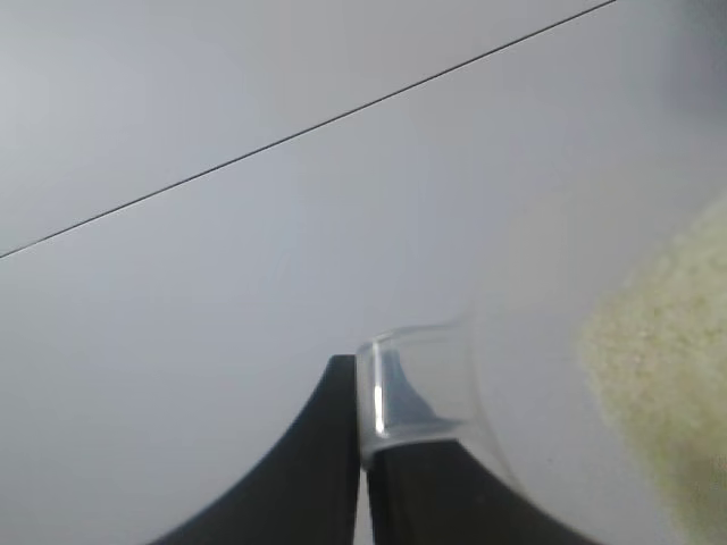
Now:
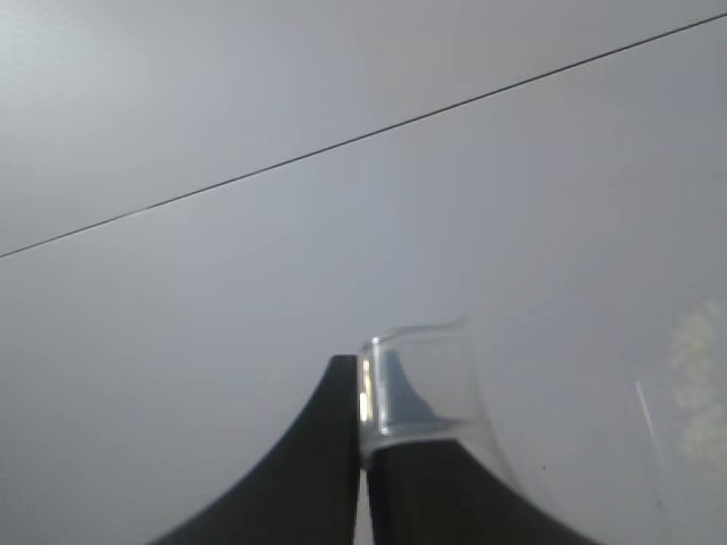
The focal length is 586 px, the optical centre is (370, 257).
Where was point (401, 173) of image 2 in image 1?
[298, 185]
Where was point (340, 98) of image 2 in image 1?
[225, 111]
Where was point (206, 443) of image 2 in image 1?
[108, 499]
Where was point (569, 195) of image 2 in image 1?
[468, 195]
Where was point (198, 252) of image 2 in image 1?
[80, 290]
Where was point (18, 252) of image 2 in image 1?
out of view
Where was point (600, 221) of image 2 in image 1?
[500, 219]
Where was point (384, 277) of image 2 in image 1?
[290, 296]
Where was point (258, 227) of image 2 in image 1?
[147, 256]
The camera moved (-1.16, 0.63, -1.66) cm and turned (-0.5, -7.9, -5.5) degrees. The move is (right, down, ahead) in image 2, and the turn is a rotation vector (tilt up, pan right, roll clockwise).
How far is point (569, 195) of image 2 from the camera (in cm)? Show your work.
Same point in image 1: (468, 195)
Lens distortion: small
Corrected for the turn = (468, 195) rotated by (0.5, 7.9, 5.5) degrees = (560, 202)
Parallax in x = 560 - 569 = -9 px, too small to triangulate
Depth: about 43.8 cm
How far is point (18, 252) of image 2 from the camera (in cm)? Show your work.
Same point in image 1: out of view, so can't triangulate
Depth: about 46.6 cm
